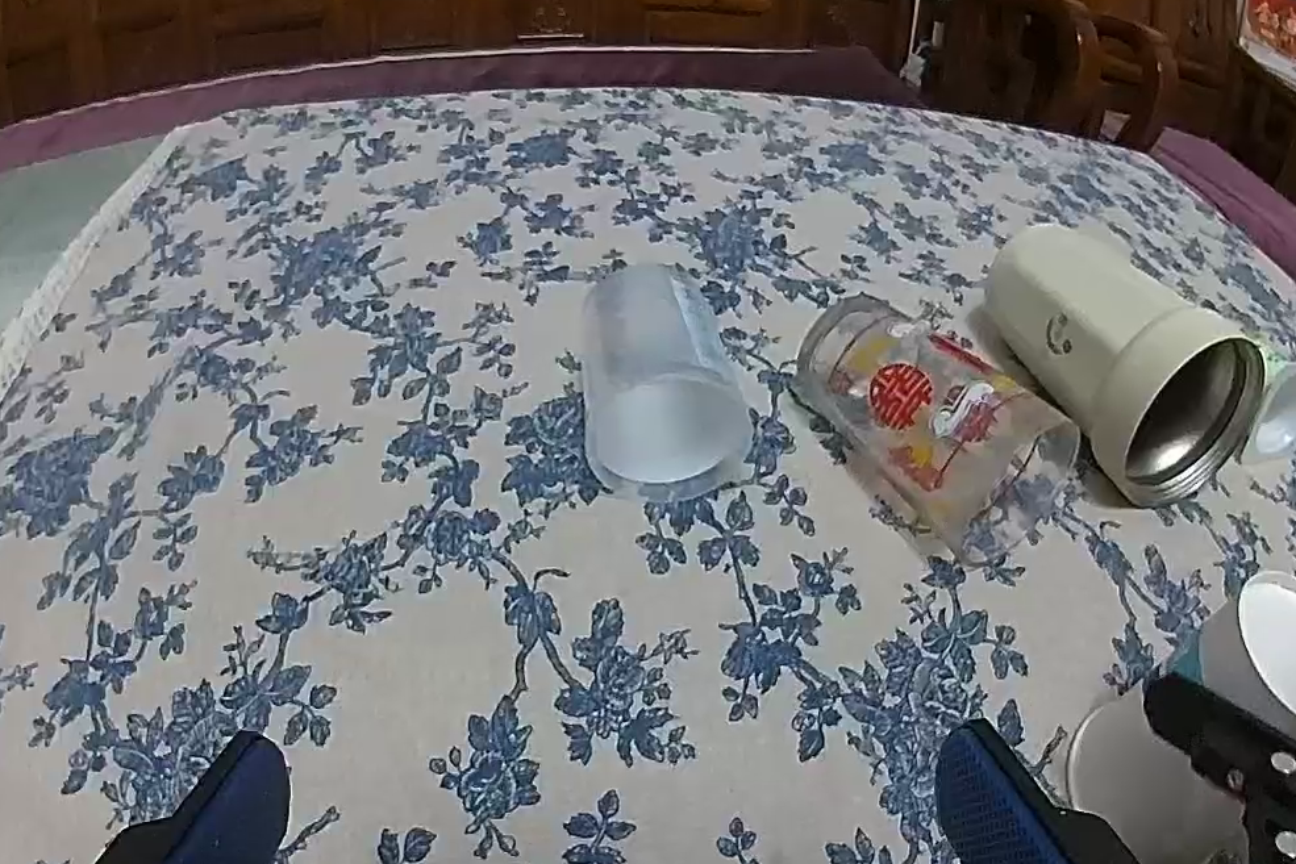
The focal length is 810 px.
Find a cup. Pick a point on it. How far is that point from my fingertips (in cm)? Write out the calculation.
Where the fingertips would meet: pixel (613, 716), depth ≈ 13.1 cm
Cup: pixel (670, 428), depth ≈ 29.2 cm
Ahead = object depth - fingertip depth = 29.2 - 13.1 = 16.1 cm
Right of the fingertips ≈ 2.0 cm
Down from the fingertips ≈ -6.3 cm
Distance = √(ahead² + right² + down²) = √(16.1² + 2.0² + (-6.3)²) = 17.4 cm
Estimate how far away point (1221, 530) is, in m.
0.305
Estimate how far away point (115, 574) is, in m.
0.264
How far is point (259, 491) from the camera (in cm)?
29.7
